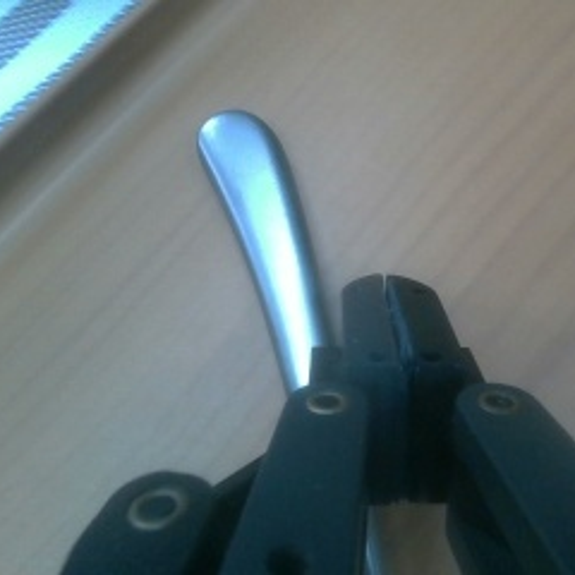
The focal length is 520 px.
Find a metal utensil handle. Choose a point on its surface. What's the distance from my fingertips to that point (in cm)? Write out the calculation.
Where the fingertips would meet: at (377, 322), depth: about 11.4 cm
Metal utensil handle: at (262, 233), depth: about 11.8 cm
Ahead = object depth - fingertip depth = 11.8 - 11.4 = 0.4 cm
Right of the fingertips: about -2.6 cm
Down from the fingertips: about -2.0 cm
Distance = sqrt(ahead^2 + right^2 + down^2) = sqrt(0.4^2 + (-2.6)^2 + (-2.0)^2) = 3.3 cm
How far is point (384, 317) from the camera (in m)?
0.09
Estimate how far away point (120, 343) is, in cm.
11.3
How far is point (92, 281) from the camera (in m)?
0.12
